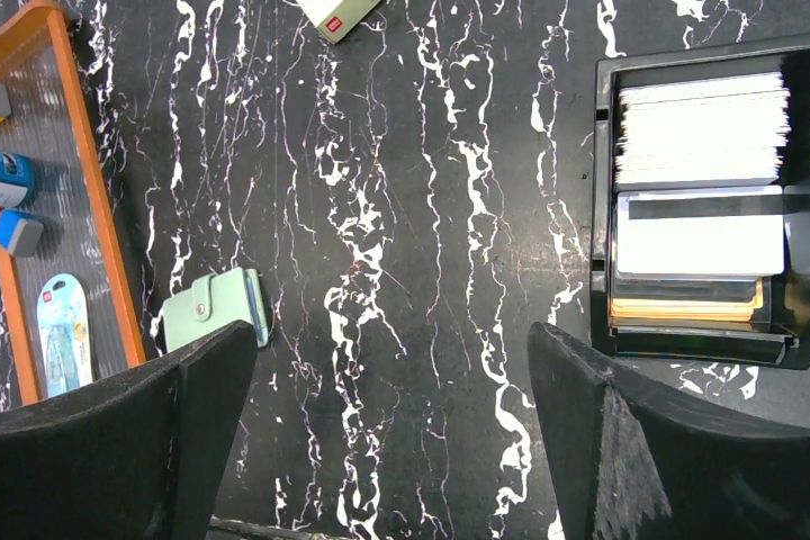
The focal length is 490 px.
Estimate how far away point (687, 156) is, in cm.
28.7
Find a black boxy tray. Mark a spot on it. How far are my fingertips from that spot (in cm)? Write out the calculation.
Where the fingertips would meet: at (387, 332), depth ≈ 14.9 cm
Black boxy tray: at (779, 343), depth ≈ 27.6 cm
Forward = object depth - fingertip depth = 27.6 - 14.9 = 12.7 cm
Right of the fingertips ≈ 21.7 cm
Down from the fingertips ≈ 2.2 cm
Straight-line distance = sqrt(forward^2 + right^2 + down^2) = sqrt(12.7^2 + 21.7^2 + 2.2^2) = 25.2 cm
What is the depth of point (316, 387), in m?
0.433
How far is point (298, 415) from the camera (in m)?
0.437
